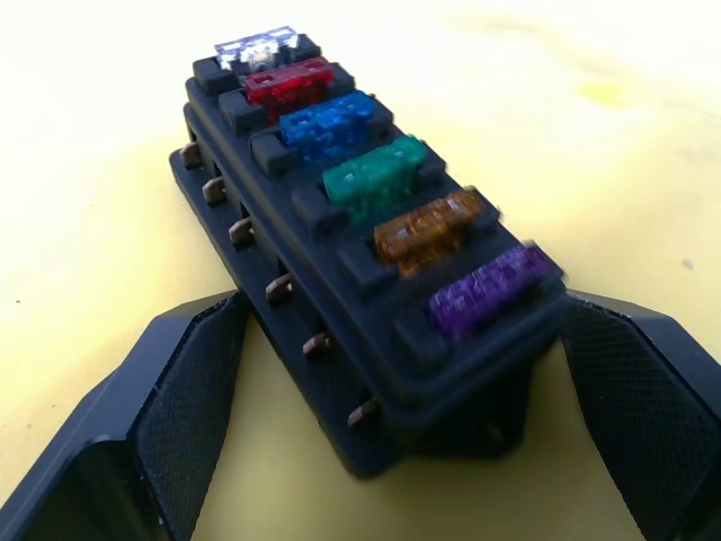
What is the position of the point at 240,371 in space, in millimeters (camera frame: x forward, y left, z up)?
(98, 27, -23)

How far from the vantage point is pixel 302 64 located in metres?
0.108

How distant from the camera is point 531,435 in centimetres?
8.9

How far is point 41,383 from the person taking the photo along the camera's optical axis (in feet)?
0.307

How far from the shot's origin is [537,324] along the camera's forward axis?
0.251 ft

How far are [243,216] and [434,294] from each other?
5.2 centimetres

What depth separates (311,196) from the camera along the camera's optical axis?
84 millimetres

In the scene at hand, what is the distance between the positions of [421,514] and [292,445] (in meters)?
0.028

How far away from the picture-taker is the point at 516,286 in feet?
0.238

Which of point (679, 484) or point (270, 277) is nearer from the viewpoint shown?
point (679, 484)

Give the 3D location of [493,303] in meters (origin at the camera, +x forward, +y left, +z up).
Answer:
(0.071, -0.021, -0.006)

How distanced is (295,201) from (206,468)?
0.050 meters

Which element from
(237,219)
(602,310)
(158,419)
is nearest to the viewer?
(158,419)

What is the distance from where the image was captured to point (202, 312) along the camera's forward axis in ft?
0.272

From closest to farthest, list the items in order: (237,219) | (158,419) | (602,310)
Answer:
(158,419) < (602,310) < (237,219)

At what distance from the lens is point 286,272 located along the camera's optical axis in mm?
94

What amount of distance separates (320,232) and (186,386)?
35 millimetres

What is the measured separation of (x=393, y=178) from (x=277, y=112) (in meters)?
0.036

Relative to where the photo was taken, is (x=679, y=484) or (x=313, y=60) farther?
(x=313, y=60)

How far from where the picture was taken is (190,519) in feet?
0.227

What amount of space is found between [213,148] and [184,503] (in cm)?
7.6

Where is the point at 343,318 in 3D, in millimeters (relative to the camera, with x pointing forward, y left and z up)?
(76, 3, -9)

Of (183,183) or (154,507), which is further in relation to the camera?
(183,183)
